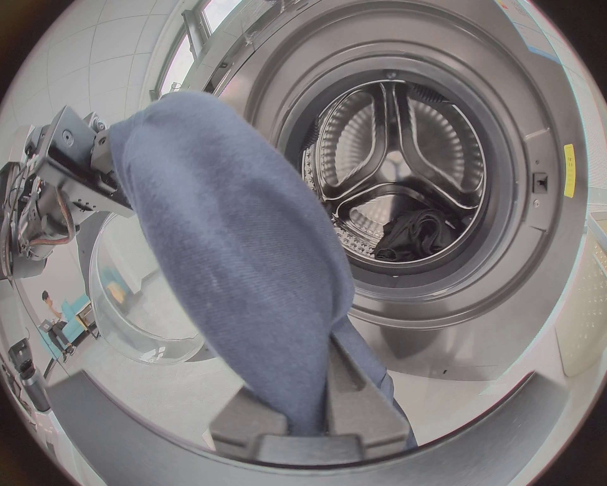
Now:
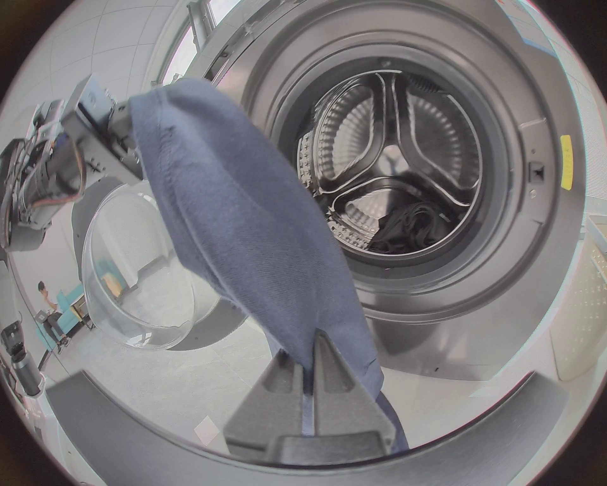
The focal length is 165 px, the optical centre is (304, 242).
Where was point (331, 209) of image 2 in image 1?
[335, 215]
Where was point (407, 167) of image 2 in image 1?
[409, 172]
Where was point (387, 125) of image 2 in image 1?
[389, 131]
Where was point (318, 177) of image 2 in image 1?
[321, 185]
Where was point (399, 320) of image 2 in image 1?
[407, 326]
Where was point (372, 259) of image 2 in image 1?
[379, 267]
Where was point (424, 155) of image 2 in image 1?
[426, 159]
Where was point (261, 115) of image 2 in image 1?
[266, 127]
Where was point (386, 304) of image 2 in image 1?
[393, 311]
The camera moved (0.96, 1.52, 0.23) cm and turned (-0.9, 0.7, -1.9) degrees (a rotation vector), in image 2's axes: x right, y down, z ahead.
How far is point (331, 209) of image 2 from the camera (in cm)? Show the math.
In image 1: (335, 215)
Lens distortion: small
Corrected for the turn = (335, 215) rotated by (0.9, -0.7, 1.9) degrees = (334, 213)
Disparity in y = 213 - 209 = 4 px, too small to triangulate
Depth by eye ≈ 55.0 cm
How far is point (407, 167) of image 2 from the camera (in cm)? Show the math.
In image 1: (409, 172)
Lens distortion: too large to triangulate
Depth by eye ≈ 35.7 cm
